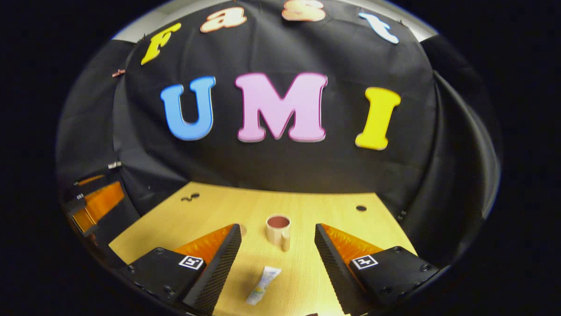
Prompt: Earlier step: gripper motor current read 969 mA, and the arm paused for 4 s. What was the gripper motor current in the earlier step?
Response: The gripper motor current was 969 mA.

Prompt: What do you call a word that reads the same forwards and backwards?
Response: A word that reads the same both ways is called a palindrome.

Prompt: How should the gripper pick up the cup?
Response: Gently by its sides, keeping it upright

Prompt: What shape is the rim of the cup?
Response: Round

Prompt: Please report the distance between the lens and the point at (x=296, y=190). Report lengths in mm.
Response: 720 mm

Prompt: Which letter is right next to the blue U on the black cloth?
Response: The pink M

